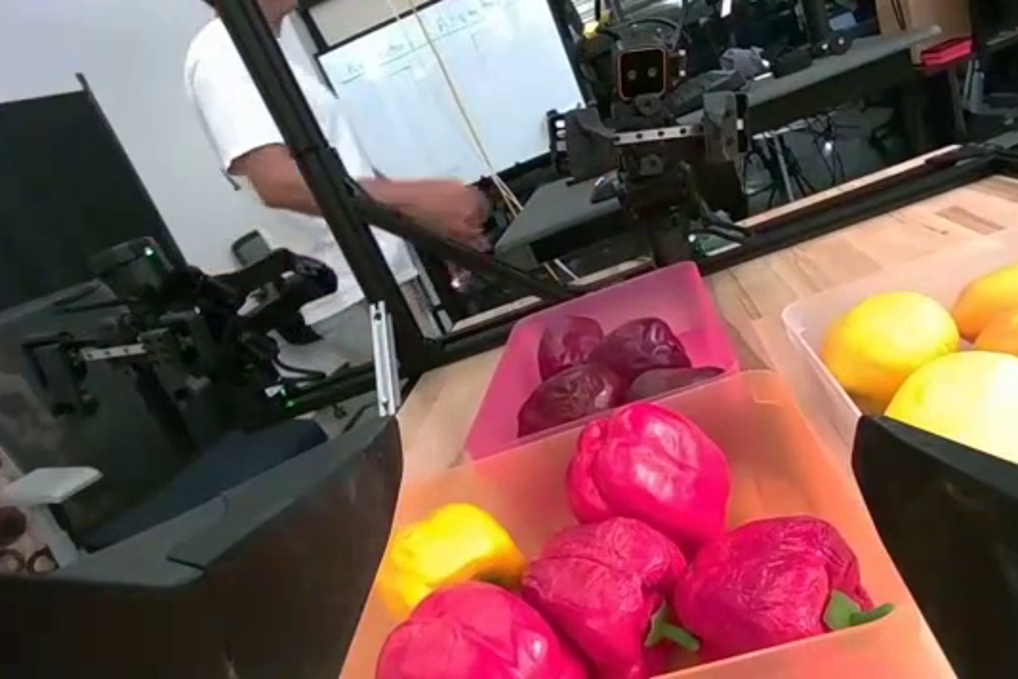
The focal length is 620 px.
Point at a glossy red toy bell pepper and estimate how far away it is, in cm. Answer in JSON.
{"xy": [605, 571], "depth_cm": 26.5}
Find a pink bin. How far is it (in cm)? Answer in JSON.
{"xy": [670, 296], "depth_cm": 57.6}
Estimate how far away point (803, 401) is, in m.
0.426
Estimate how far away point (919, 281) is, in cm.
40.5
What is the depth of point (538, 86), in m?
3.159
